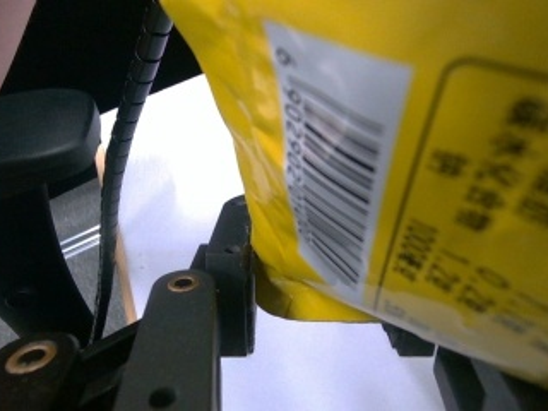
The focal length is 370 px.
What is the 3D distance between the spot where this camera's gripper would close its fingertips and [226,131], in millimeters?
210

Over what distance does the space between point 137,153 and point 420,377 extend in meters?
0.26

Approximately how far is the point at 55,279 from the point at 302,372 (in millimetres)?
217

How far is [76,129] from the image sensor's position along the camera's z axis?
221mm

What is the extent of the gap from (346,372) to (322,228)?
5.10 inches

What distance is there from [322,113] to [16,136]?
23.0 centimetres

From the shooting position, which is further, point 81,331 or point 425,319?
point 81,331

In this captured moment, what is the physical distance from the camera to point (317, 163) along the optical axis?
0.175ft

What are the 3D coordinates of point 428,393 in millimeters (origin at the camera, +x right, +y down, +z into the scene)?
(65, 79, 154)

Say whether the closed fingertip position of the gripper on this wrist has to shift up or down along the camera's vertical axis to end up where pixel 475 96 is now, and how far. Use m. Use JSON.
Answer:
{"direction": "up", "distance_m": 0.017}

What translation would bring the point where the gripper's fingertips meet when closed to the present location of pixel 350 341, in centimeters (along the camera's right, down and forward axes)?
(2.5, 5.8, 6.3)

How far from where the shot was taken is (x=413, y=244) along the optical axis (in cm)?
5.0

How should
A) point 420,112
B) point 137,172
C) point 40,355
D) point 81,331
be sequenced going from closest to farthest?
point 420,112
point 40,355
point 137,172
point 81,331

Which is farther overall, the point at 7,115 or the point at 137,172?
the point at 137,172

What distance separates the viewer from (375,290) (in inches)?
2.41

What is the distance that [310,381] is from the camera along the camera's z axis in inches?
6.61

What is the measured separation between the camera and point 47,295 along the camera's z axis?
0.29 m

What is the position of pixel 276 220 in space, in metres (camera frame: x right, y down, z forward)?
(0.001, 0.003, 0.072)

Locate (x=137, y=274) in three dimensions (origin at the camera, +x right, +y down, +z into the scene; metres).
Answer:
(-0.083, 0.042, 0.228)

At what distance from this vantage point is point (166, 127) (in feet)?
1.07

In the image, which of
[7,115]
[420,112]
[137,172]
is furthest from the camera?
[137,172]

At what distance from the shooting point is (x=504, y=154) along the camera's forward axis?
36 mm

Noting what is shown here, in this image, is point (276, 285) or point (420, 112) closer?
point (420, 112)

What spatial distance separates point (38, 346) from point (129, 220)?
8.17 inches

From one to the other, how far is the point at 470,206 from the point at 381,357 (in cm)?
14.7

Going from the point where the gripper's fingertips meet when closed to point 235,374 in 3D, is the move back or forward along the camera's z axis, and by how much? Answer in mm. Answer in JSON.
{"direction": "forward", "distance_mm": 65}

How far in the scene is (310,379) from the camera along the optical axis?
168 mm
